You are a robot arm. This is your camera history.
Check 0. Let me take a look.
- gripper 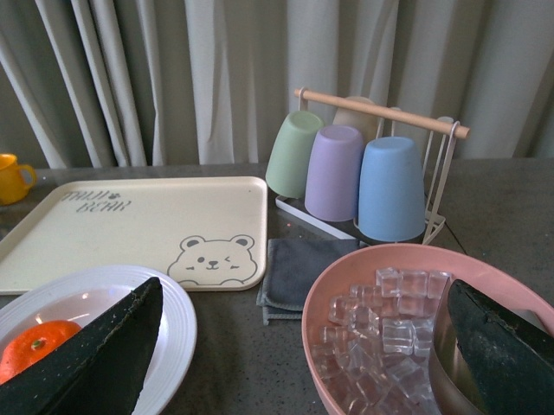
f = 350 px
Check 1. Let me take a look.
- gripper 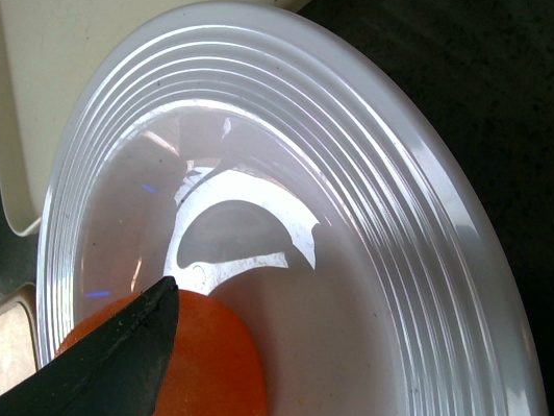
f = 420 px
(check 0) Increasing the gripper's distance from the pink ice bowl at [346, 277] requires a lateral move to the left.
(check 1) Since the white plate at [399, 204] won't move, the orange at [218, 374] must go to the right in the image to meet it.
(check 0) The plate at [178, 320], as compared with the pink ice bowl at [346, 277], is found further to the left in the image.
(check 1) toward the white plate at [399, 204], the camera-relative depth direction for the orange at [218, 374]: closer
